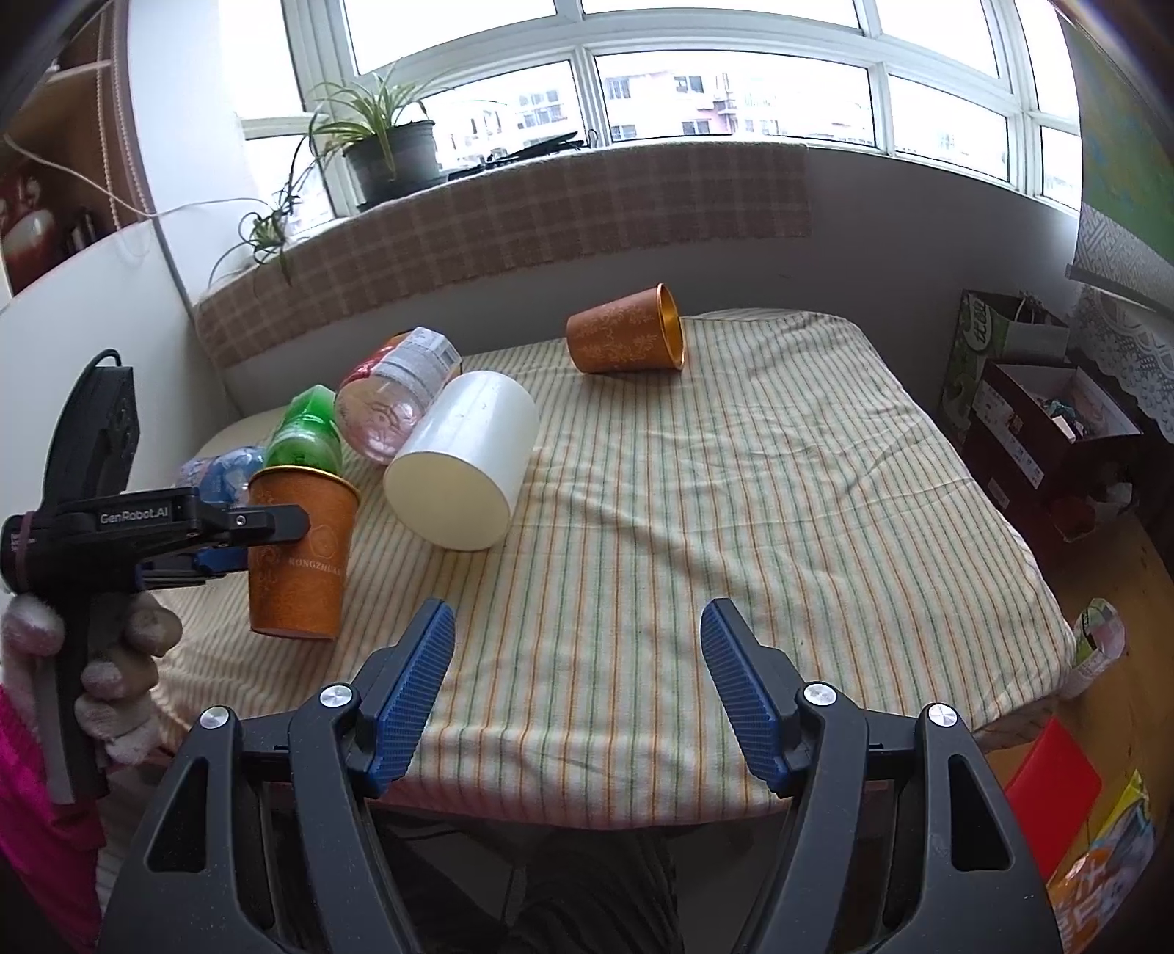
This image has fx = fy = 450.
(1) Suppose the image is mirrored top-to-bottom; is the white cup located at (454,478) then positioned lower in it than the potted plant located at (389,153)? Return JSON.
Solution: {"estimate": "no"}
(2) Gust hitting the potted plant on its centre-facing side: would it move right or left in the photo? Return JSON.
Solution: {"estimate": "left"}
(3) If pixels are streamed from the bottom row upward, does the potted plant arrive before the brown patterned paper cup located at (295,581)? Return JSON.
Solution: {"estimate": "no"}
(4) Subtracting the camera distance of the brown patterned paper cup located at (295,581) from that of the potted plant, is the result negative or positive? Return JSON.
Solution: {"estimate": "positive"}
